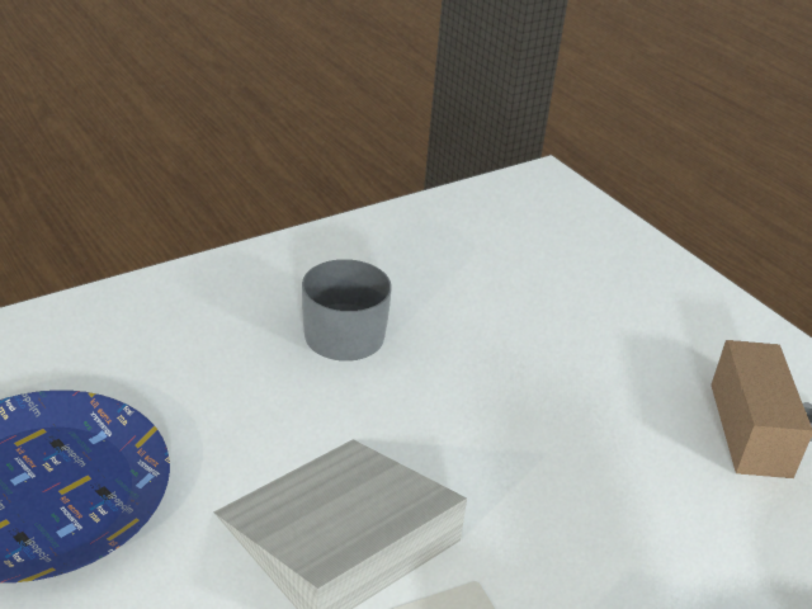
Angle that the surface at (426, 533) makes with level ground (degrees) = 90
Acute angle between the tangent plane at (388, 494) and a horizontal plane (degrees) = 19
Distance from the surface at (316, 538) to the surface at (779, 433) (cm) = 31.4
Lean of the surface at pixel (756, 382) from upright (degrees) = 90
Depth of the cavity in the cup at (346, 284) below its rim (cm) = 4.0
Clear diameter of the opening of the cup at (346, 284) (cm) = 6.4
